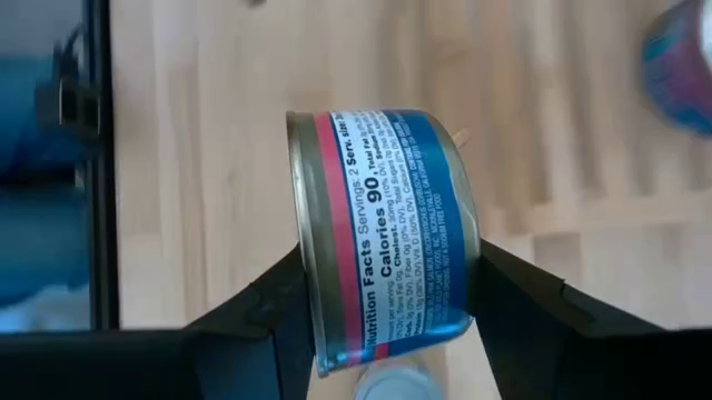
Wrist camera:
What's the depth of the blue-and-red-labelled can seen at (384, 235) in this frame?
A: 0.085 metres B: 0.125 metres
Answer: A
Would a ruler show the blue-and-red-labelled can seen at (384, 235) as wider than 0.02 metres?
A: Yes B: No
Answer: A
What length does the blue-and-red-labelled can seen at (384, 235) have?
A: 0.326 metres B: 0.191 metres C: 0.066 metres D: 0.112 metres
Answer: C
